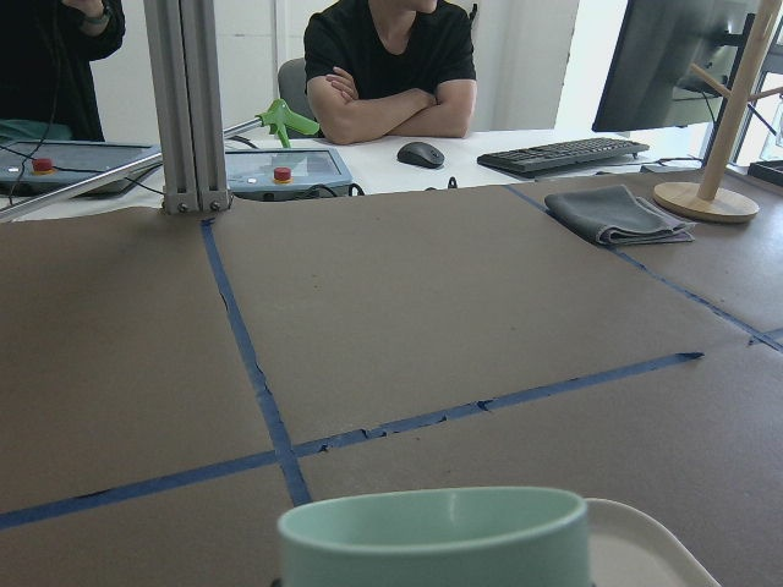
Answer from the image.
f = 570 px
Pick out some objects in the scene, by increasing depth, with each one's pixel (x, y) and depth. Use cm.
1. white plate: [629, 547]; 27.5 cm
2. gray cloth: [612, 214]; 65.9 cm
3. wooden stand: [704, 201]; 73.5 cm
4. black monitor: [650, 84]; 98.3 cm
5. black keyboard: [529, 160]; 118.8 cm
6. black computer mouse: [422, 154]; 120.1 cm

